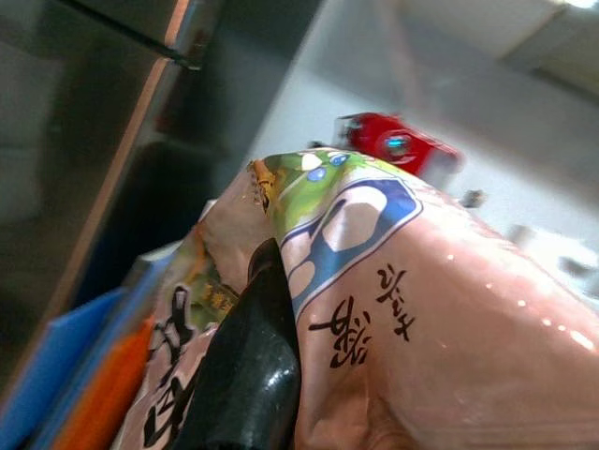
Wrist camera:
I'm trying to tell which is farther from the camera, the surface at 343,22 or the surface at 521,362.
the surface at 343,22
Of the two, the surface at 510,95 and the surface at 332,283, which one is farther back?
the surface at 510,95
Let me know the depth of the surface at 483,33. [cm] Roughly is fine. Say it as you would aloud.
eighty-two centimetres
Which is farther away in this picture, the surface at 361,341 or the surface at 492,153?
the surface at 492,153
